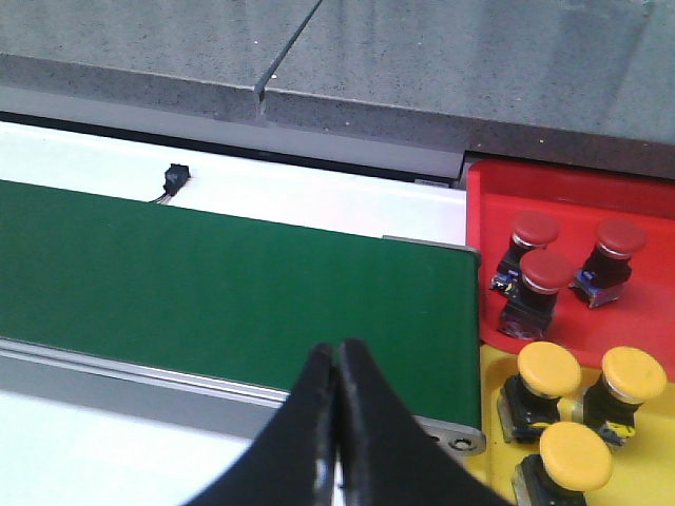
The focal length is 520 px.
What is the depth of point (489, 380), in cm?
38.5
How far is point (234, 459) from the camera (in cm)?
35.7
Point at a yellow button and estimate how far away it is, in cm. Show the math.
Location: (575, 455)
Endpoints: (541, 456), (611, 456)
Size in the image = 611 - 541 = 70 px
Actual size ≈ 3.7 cm
Distance from the camera = focal length * actual size / size in the image = 520 * 3.7 / 70 = 27.5 cm
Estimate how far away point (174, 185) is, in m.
0.56
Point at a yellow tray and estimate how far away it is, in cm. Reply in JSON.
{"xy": [643, 477], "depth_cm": 35.0}
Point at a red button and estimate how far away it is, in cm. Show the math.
Location: (535, 227)
Endpoints: (513, 228), (558, 228)
Size in the image = 558 - 513 = 45 px
Actual size ≈ 3.5 cm
Distance from the camera = focal length * actual size / size in the image = 520 * 3.5 / 45 = 40.4 cm
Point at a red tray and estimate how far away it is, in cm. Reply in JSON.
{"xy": [580, 197], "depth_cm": 55.7}
